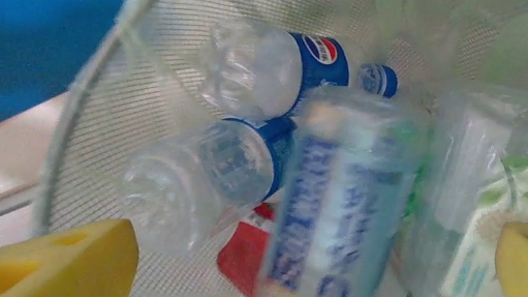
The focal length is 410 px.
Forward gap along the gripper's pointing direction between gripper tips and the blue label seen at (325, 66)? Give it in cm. 17.7 centimeters
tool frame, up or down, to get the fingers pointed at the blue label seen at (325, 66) down
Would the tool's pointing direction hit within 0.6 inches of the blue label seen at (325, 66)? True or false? false
